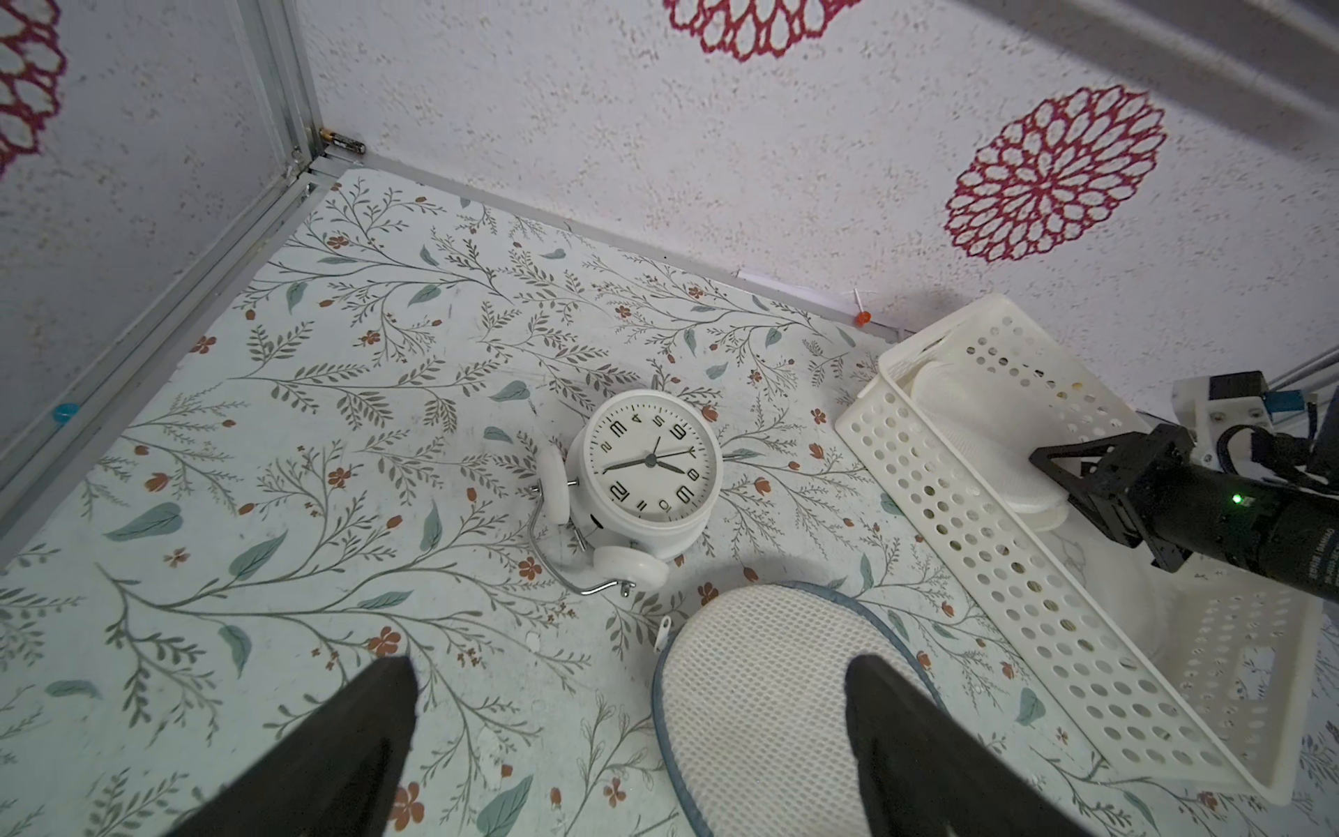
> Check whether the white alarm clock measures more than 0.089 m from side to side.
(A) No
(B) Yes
B
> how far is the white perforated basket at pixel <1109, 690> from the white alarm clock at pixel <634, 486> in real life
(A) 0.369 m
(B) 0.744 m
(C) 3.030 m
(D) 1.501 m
A
